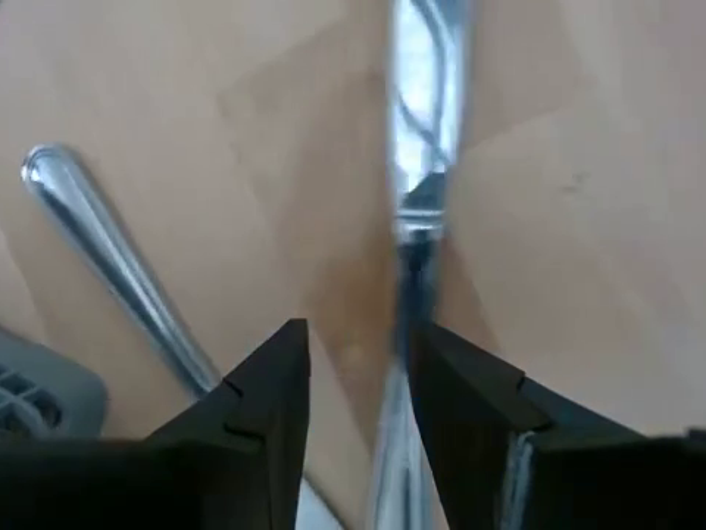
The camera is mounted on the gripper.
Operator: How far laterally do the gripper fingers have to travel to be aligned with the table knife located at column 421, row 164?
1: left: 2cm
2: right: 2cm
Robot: 2
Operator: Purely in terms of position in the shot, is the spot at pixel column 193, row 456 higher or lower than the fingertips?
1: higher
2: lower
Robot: 2
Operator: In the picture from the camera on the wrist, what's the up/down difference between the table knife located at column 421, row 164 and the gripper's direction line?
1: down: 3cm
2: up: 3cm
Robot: 2
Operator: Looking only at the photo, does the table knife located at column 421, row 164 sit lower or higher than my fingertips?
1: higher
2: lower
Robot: 1
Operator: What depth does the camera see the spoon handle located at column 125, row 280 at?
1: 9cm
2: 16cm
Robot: 2
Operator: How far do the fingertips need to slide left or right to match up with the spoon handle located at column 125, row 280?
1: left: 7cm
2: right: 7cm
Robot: 1
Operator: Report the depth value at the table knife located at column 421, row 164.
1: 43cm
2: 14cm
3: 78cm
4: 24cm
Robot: 2
